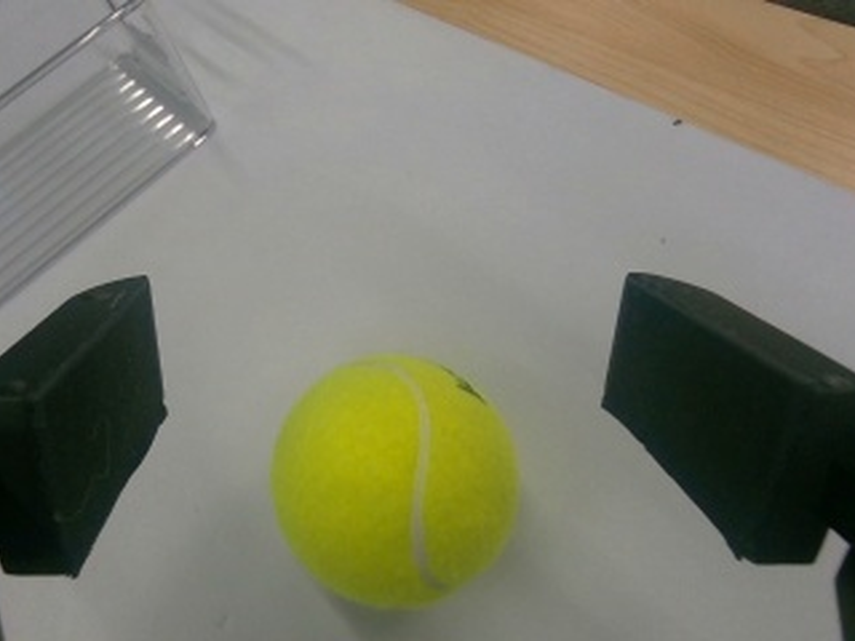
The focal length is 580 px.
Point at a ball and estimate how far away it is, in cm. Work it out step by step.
Location: (394, 482)
Edges: (305, 393), (483, 571)
Size in the image = sqrt((483 - 305)^2 + (571 - 393)^2) = 252 px
Real size: about 6.2 cm
Distance from the camera = focal length * real size / size in the image = 580 * 6.2 / 252 = 14.3 cm
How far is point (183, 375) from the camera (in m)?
0.23
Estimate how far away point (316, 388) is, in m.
0.16
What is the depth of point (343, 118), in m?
0.27
